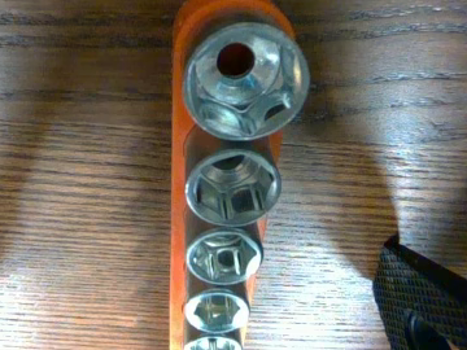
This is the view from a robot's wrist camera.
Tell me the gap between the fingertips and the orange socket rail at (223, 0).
About 6.2 cm
